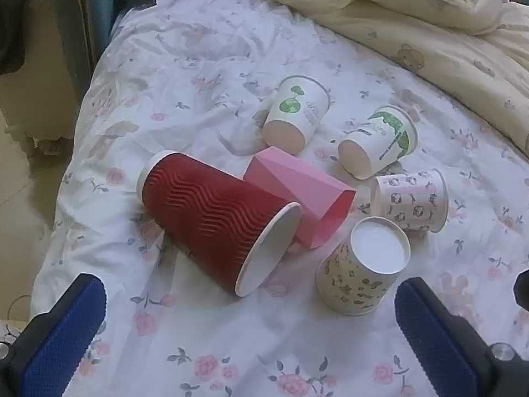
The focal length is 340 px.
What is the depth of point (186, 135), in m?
0.371
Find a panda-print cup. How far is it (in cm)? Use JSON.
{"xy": [412, 201], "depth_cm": 30.7}
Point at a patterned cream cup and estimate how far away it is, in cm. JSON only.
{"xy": [353, 279], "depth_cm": 25.1}
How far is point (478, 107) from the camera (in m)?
0.492
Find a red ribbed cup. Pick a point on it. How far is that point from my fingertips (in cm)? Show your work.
Where the fingertips would meet: at (249, 269), depth ≈ 13.1 cm
Red ribbed cup: at (236, 228), depth ≈ 23.9 cm
Ahead = object depth - fingertip depth = 23.9 - 13.1 = 10.8 cm
Right of the fingertips ≈ -0.9 cm
Down from the fingertips ≈ -0.1 cm
Total distance = √(ahead² + right² + down²) = √(10.8² + (-0.9)² + (-0.1)²) = 10.8 cm
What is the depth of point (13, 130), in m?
0.864
